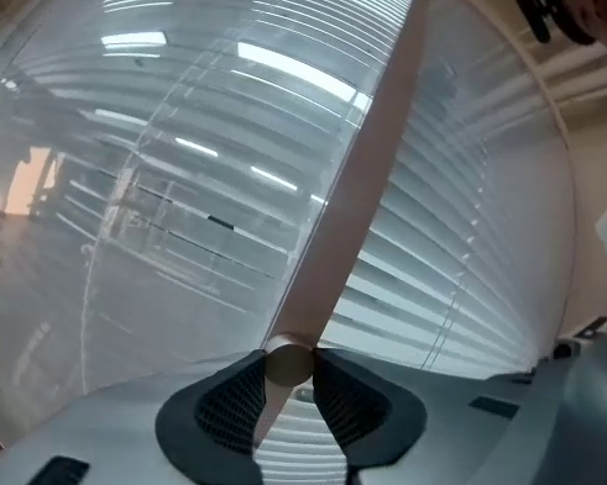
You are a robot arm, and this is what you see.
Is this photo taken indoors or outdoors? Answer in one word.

Indoors

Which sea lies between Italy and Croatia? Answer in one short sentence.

The Adriatic Sea lies between Italy and Croatia.

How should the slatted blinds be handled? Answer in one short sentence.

Touch the slats gently so that they don't bend or come loose.

Please tell me whether the point at 324,291 or the point at 435,309 is farther from the camera. Format: JSON

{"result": "point at 435,309"}

Where along the depth axis is the point at 439,302, counting from the camera, in m? Format: JSON

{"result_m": 0.179}

What depth does the camera see the spot located at 356,204 at, in m? Format: JSON

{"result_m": 0.117}

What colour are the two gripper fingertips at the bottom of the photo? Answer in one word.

Black

